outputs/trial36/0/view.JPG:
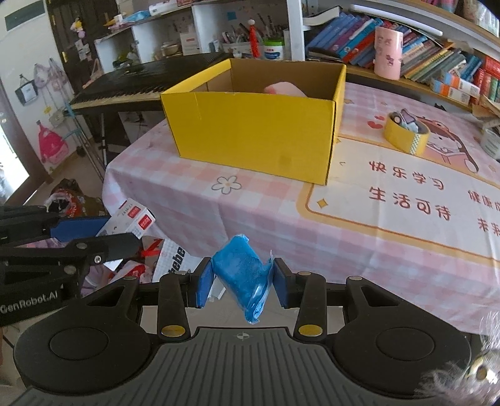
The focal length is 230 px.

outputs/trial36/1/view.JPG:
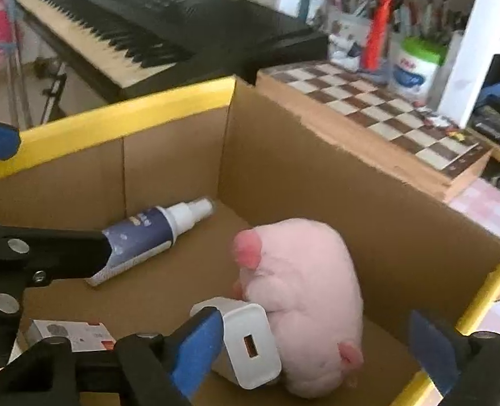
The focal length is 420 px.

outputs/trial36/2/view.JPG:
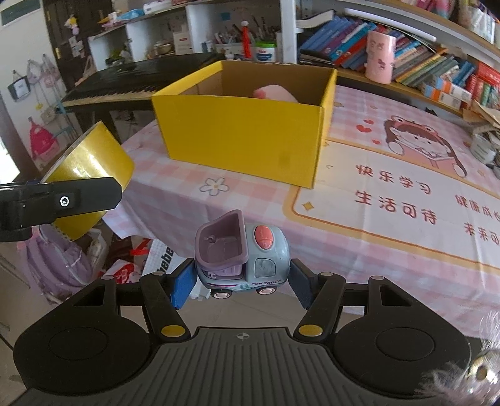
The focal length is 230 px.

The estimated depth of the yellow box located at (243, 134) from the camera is 27.7 cm.
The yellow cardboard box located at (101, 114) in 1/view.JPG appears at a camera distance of 24.8 cm.
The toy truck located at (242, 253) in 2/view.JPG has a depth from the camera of 10.8 cm.
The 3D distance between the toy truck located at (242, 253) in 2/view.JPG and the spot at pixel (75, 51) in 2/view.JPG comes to 227.2 cm.
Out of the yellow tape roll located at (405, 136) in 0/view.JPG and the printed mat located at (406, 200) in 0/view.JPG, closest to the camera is the printed mat.
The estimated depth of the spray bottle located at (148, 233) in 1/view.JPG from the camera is 29.3 cm.
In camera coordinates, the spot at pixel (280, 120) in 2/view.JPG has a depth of 24.3 cm.
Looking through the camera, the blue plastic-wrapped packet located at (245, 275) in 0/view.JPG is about 12.5 cm away.
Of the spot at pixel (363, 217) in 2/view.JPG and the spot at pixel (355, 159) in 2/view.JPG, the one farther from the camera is the spot at pixel (355, 159) in 2/view.JPG.
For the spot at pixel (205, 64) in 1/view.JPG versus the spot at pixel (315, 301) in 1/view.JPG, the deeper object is the spot at pixel (205, 64) in 1/view.JPG.
